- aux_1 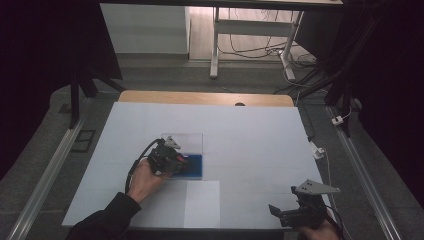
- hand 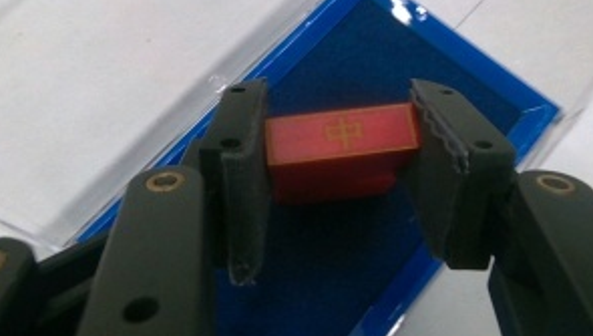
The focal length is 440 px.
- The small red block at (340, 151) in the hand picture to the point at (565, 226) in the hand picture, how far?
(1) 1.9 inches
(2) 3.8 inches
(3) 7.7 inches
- 1
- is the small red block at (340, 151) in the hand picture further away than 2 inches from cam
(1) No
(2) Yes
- 2
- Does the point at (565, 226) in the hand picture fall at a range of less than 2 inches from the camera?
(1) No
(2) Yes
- 1
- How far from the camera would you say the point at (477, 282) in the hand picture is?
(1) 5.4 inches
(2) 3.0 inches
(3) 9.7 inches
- 1
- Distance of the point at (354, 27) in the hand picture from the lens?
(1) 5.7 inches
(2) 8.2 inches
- 1
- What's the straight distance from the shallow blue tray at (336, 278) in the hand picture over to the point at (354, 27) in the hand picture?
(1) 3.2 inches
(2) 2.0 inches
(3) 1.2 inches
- 1
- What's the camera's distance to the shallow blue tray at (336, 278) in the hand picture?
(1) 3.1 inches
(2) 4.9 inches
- 2
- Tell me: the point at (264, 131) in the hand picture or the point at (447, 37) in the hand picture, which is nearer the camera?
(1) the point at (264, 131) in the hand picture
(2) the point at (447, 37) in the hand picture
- 1
